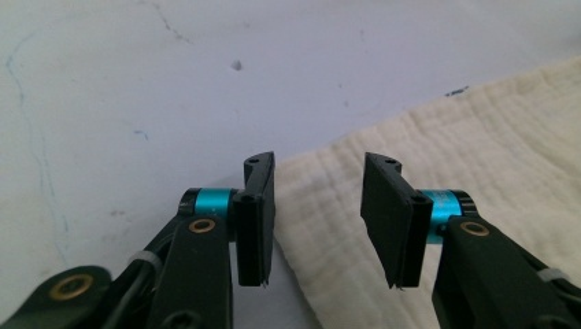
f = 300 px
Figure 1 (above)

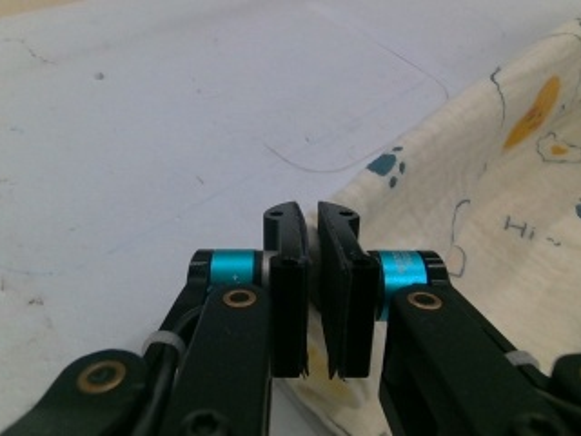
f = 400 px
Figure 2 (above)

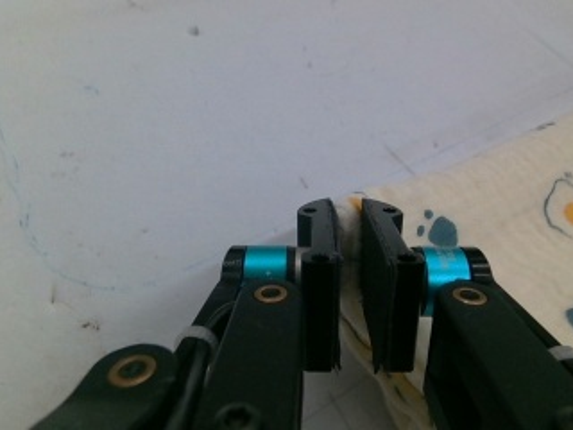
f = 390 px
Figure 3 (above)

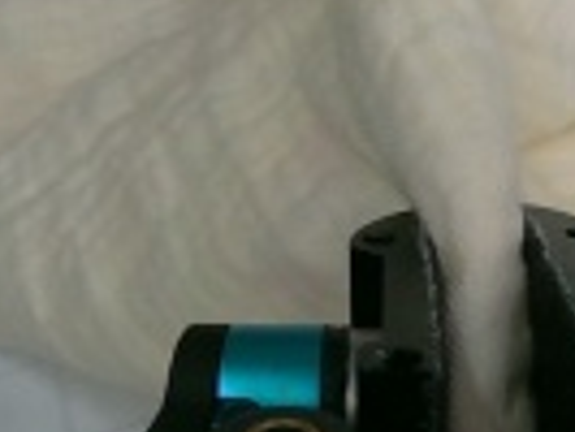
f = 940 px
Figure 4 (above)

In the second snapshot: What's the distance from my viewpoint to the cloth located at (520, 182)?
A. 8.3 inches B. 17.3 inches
A
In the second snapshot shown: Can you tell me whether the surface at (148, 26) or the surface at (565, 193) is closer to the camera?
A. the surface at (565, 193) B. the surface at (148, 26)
A
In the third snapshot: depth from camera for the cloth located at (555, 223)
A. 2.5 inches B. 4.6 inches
B
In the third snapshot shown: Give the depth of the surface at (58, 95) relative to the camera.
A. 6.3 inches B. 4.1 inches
A
